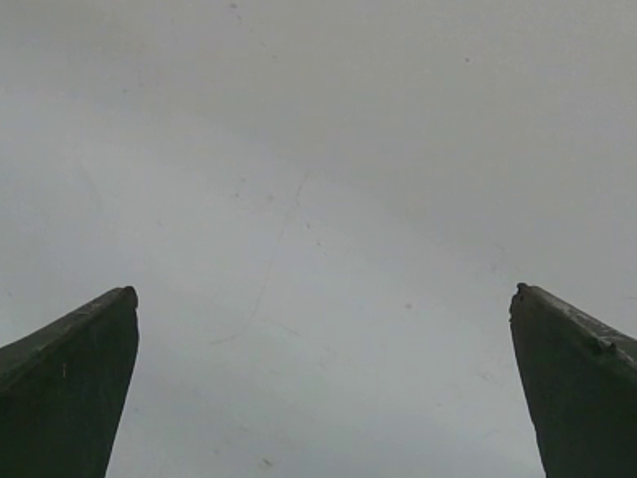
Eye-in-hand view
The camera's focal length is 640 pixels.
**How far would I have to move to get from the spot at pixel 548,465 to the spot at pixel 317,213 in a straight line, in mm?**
364 millimeters

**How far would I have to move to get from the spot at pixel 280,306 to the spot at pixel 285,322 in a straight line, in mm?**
13 millimeters

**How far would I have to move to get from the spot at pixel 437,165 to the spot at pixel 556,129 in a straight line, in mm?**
83 millimeters

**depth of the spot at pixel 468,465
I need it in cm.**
44.7 centimeters

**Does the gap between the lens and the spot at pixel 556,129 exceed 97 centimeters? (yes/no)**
no

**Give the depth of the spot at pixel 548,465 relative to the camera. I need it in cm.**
12.7 centimeters

